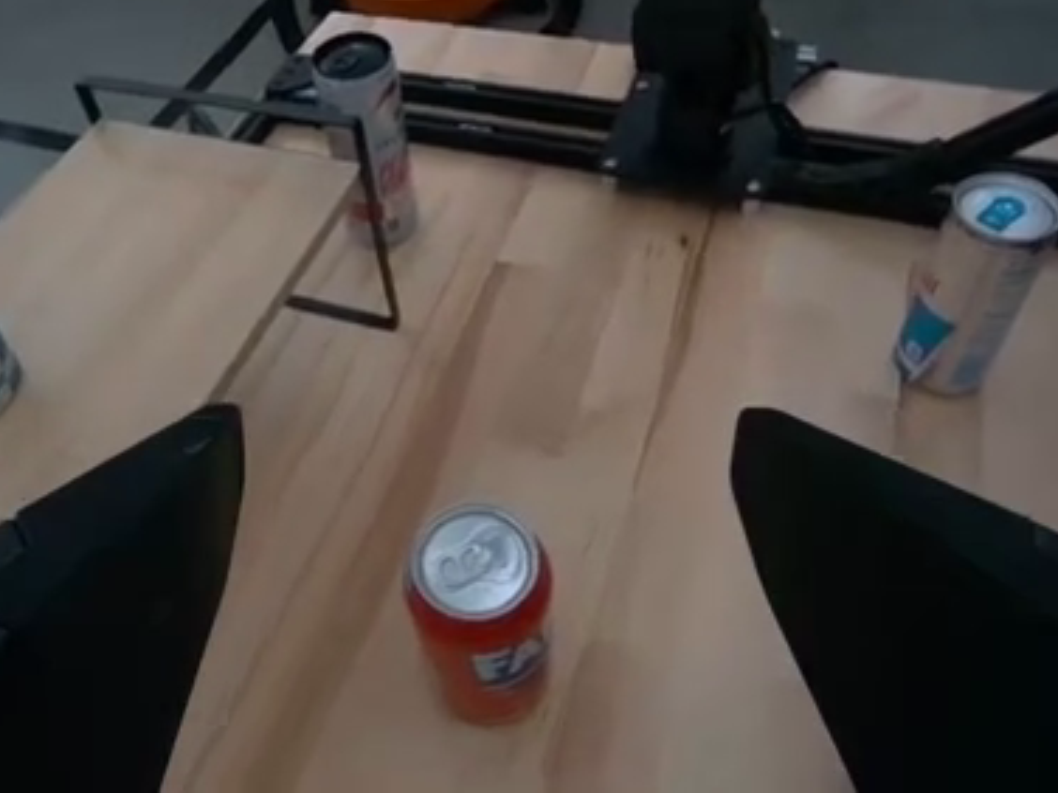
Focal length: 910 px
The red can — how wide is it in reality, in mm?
Something like 57 millimetres.
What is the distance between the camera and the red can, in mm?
Depth: 384 millimetres.
